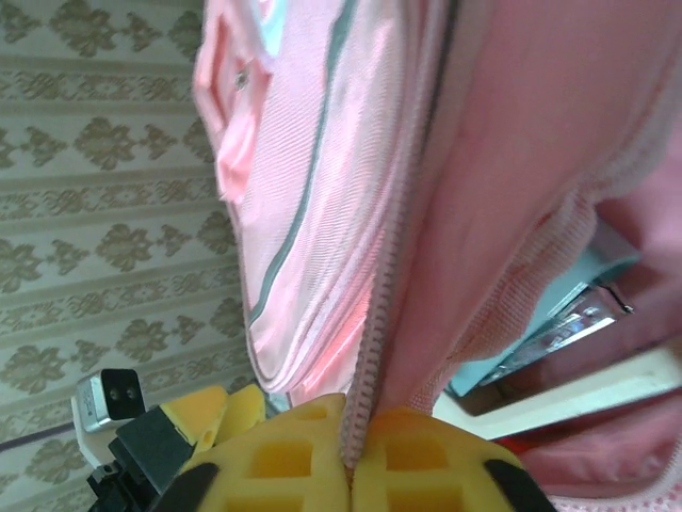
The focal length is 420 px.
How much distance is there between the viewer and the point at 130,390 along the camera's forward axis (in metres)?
0.332

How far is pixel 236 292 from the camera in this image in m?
0.680

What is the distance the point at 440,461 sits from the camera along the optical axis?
67 millimetres

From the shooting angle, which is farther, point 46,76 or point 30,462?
point 30,462

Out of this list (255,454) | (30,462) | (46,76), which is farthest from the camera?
(30,462)

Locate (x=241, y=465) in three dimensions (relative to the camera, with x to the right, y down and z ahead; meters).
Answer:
(-0.016, 0.032, 0.063)

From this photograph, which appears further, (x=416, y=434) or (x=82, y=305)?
(x=82, y=305)

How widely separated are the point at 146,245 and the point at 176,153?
0.461 ft

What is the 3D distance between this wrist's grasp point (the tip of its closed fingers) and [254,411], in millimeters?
253

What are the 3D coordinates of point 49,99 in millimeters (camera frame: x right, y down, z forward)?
(-365, -193, 510)

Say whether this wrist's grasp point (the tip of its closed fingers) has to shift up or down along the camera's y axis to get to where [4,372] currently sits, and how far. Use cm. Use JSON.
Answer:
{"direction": "down", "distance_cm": 11.4}

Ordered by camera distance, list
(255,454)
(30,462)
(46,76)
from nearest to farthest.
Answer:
(255,454) < (46,76) < (30,462)

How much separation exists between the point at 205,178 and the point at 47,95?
213mm

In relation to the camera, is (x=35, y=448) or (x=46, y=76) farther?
(x=35, y=448)

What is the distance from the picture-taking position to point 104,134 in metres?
0.547

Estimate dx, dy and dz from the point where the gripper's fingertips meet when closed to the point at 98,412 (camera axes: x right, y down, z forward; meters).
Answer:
(-0.182, 0.079, 0.209)

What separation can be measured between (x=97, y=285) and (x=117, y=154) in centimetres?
18.2

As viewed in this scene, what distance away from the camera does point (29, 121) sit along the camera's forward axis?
50.2 centimetres

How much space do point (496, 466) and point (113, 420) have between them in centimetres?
32.1

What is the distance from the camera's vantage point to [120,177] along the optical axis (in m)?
0.564

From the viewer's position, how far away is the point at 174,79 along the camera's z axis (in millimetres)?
582

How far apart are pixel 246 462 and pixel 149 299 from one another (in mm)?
610

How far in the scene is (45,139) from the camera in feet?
1.682

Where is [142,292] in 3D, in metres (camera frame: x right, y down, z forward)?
(-0.294, 0.054, 0.602)

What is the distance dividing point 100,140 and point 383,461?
2.006ft

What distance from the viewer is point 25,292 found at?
0.526 metres

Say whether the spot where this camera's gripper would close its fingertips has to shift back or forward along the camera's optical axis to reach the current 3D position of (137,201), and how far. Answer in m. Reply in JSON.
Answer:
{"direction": "forward", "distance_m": 0.488}
